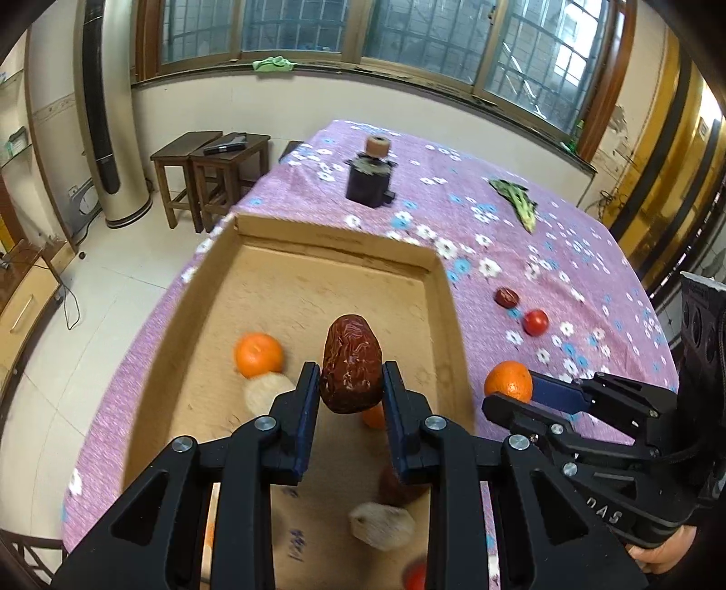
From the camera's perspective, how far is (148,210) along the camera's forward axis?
1434 mm

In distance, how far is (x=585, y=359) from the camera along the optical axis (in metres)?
0.254

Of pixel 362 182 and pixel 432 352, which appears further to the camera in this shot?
pixel 362 182

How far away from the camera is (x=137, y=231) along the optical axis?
130.9 centimetres

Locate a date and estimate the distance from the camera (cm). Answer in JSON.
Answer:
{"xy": [350, 363], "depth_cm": 10.9}

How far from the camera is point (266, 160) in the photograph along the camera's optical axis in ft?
4.340

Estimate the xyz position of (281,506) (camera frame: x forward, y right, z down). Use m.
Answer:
(0.132, -0.042, 0.127)

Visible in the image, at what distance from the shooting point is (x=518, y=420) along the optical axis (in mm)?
115

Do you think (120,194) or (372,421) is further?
(120,194)

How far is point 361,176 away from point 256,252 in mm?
167

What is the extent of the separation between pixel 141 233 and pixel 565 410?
186.2 centimetres

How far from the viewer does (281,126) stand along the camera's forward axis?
3.956 ft

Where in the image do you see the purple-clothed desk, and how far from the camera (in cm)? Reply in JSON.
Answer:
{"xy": [567, 254], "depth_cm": 40.5}

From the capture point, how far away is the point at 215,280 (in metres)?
0.218

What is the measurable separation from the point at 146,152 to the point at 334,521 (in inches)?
83.12

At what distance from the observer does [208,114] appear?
1.160m

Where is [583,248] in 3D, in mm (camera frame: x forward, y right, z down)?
(450, 516, -110)

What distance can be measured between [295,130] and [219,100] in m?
0.483

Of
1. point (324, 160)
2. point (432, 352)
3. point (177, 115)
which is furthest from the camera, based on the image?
point (177, 115)

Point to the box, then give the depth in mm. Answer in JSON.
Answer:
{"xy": [336, 254], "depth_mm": 272}
